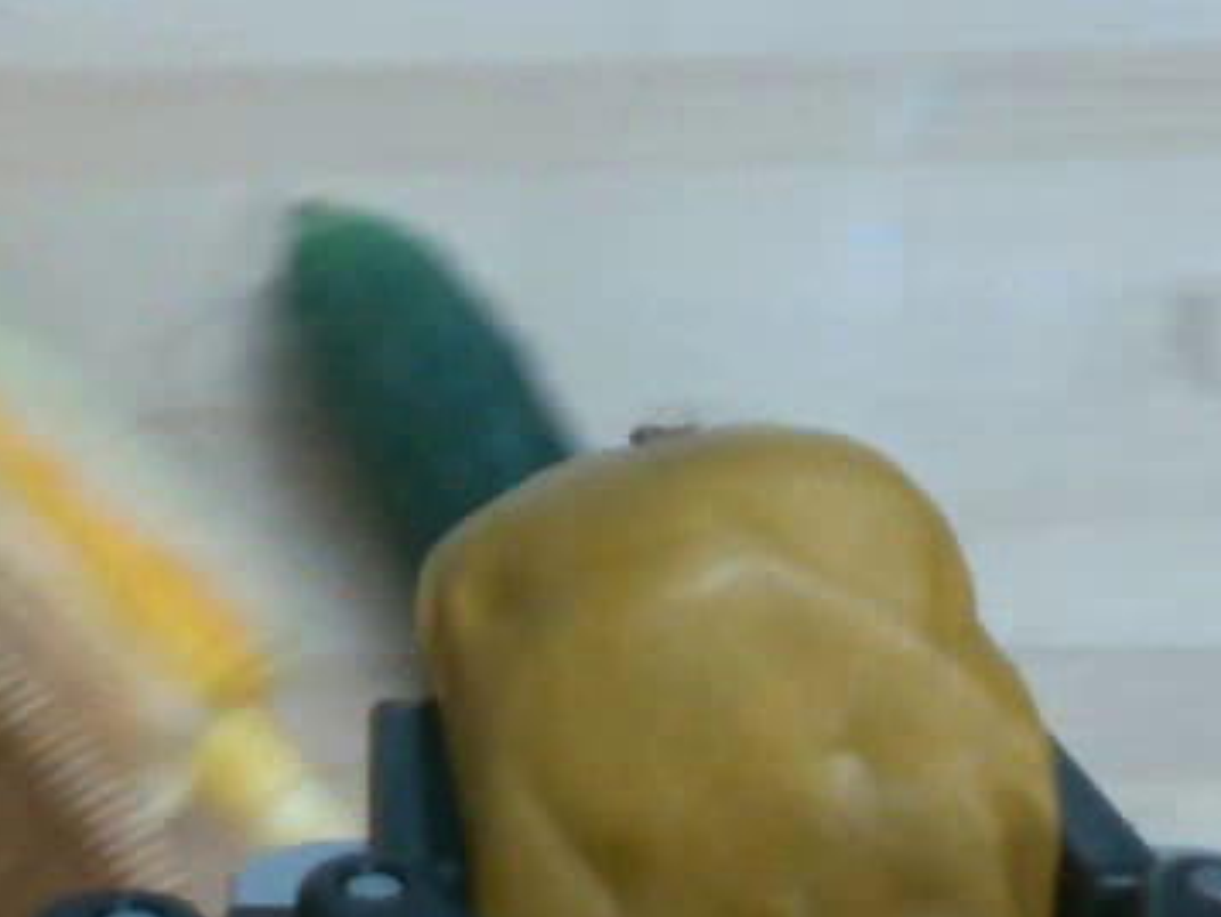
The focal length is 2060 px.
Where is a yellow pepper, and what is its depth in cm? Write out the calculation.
Position in the image: (754, 761)
Opposite edges: (468, 816), (1050, 758)
Span in pixels = √((1050 − 468)² + (816 − 758)²) = 585 px
Physical span ≈ 4.3 cm
Depth = focal length × physical span / span in pixels = 2060 × 4.3 / 585 = 15.1 cm
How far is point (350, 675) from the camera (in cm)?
38.9
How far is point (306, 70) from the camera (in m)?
0.428
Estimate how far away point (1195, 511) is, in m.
0.393
